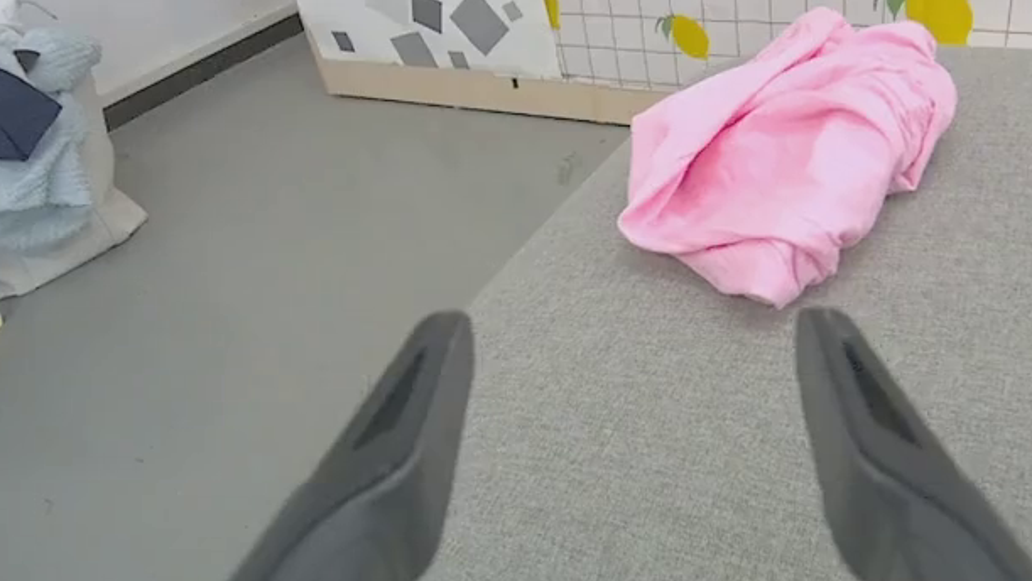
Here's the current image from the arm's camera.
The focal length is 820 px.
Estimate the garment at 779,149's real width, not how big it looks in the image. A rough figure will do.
17 centimetres

